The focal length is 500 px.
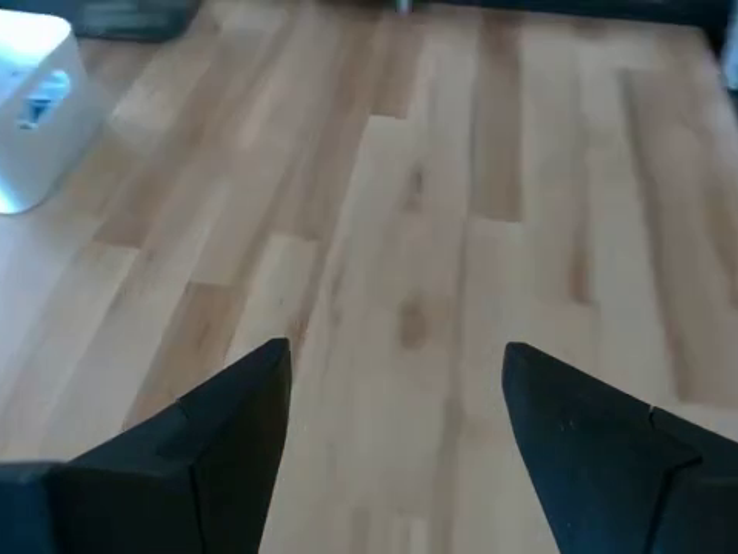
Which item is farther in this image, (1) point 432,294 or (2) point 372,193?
(2) point 372,193

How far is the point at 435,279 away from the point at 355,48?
28.3 cm

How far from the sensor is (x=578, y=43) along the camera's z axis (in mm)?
500

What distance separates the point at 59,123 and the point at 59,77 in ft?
0.111

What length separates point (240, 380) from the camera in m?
0.082

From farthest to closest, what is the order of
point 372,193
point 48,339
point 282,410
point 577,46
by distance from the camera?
point 577,46 > point 372,193 > point 48,339 > point 282,410

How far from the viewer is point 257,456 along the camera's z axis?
3.12 inches

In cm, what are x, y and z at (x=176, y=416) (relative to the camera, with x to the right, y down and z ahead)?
(-2.7, 1.9, 6.8)

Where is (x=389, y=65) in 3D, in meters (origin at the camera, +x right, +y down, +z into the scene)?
(0.020, -0.201, 0.476)

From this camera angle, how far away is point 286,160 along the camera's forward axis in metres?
0.399

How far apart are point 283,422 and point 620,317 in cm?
28.2

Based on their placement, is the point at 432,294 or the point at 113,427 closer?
the point at 113,427

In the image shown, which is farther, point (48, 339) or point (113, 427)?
point (48, 339)

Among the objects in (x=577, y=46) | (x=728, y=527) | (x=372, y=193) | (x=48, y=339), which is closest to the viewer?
(x=728, y=527)

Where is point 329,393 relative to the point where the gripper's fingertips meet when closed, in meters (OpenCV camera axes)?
(-0.031, 0.047, 0.177)

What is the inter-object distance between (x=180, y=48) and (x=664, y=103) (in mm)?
459

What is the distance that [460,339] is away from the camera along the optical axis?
1.009 feet

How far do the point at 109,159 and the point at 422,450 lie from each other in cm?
33.1

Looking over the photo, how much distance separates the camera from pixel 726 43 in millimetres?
474

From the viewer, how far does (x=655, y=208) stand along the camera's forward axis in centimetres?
37.2

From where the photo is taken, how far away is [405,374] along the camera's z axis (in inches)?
11.58

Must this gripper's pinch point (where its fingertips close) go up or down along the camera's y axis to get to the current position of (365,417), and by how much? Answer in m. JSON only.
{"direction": "down", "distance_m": 0.059}

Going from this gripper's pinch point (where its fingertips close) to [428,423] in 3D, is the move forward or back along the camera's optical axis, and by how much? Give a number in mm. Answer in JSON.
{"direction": "forward", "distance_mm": 167}

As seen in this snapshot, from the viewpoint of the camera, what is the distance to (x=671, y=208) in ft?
1.220

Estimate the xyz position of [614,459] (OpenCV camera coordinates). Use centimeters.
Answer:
(3.4, 2.6, 7.0)

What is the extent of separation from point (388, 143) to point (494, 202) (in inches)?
4.00

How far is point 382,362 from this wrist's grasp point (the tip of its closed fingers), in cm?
19.2
